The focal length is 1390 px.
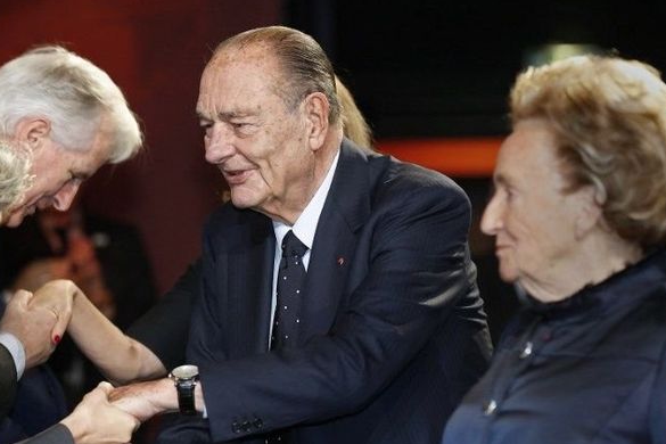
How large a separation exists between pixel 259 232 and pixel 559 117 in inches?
43.2

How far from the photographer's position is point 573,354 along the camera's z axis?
7.37 ft

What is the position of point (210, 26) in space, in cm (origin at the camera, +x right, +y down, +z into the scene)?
(-37, -59, 418)

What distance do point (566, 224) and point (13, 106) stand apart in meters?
1.56

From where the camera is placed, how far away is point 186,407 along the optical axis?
2.87 metres

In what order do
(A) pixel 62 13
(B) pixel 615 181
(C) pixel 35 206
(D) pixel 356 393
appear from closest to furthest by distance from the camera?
(B) pixel 615 181 < (D) pixel 356 393 < (C) pixel 35 206 < (A) pixel 62 13

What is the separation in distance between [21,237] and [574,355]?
99.5 inches

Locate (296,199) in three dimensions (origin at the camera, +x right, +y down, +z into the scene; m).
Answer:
(-0.08, -0.05, 3.08)

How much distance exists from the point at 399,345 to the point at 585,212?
0.71 meters

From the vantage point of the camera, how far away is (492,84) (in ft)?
12.9

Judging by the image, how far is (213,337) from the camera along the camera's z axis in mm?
3201

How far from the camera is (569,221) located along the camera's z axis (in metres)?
2.27

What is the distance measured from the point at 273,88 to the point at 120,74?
1.33 metres

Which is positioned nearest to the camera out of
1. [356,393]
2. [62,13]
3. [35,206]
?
[356,393]

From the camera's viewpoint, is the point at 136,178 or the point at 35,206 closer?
the point at 35,206

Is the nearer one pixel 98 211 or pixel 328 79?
pixel 328 79

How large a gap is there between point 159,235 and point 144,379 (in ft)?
3.03

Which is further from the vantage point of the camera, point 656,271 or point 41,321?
point 41,321

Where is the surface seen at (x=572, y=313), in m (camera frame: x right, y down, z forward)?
(0.39, 0.15, 2.27)

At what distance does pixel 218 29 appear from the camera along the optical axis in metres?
4.18

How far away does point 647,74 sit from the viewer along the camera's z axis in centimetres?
231

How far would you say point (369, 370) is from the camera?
2.82 m

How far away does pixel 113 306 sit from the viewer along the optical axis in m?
4.34
